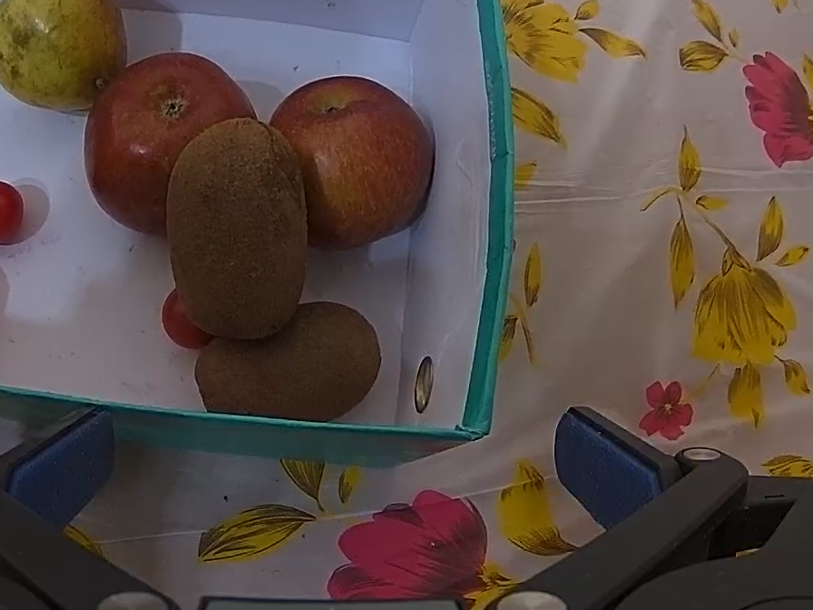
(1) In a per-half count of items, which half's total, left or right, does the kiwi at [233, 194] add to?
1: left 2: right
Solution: 1
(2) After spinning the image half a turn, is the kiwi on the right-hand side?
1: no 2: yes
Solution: 2
